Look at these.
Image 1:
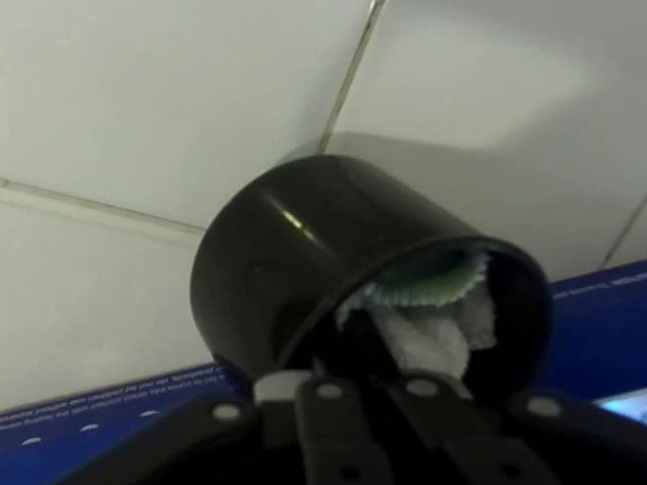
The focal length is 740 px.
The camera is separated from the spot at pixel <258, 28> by 21.8 cm.
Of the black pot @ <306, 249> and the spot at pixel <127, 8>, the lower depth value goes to the black pot @ <306, 249>.
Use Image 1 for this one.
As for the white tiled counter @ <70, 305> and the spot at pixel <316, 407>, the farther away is the white tiled counter @ <70, 305>.
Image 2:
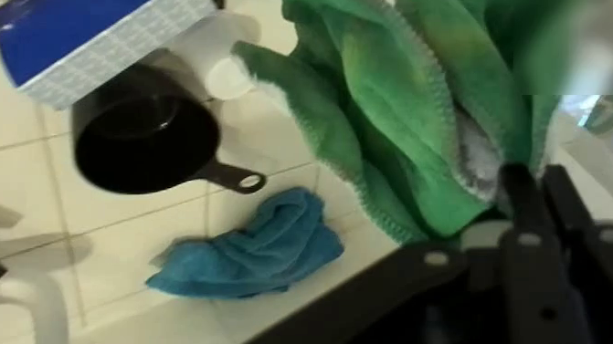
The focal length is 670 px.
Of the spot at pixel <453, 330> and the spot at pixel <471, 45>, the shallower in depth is the spot at pixel <453, 330>.
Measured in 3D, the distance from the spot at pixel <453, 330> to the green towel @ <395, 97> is 6.3 cm.
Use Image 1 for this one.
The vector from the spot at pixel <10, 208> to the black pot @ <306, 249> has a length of 11.0 cm.
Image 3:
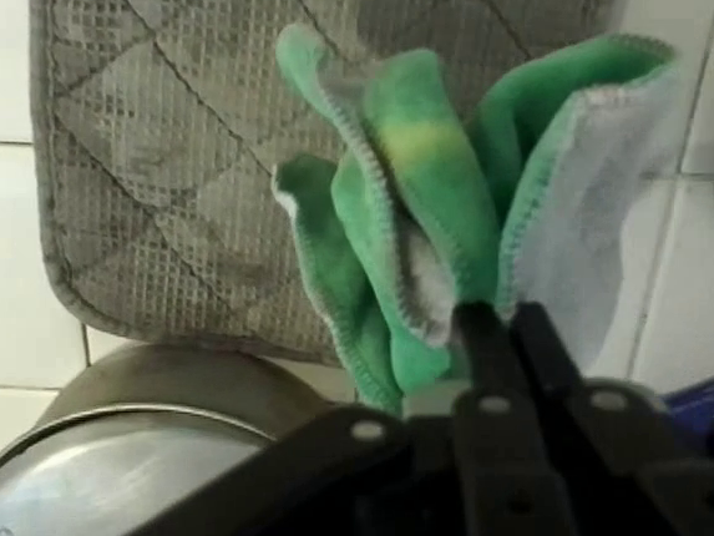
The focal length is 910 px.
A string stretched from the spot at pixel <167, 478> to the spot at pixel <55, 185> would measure 11.5 cm.
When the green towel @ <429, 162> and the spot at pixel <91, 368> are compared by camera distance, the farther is the spot at pixel <91, 368>.
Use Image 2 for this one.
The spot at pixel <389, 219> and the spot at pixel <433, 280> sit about 6.7 cm from each other.
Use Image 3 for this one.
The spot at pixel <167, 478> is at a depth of 31.8 cm.
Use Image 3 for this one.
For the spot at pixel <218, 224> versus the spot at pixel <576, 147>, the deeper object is the spot at pixel <218, 224>.
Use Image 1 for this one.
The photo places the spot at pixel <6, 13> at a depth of 20.0 cm.
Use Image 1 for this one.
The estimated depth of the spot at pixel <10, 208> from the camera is 22.7 cm.
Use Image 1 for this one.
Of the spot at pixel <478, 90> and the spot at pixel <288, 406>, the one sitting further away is the spot at pixel <478, 90>.
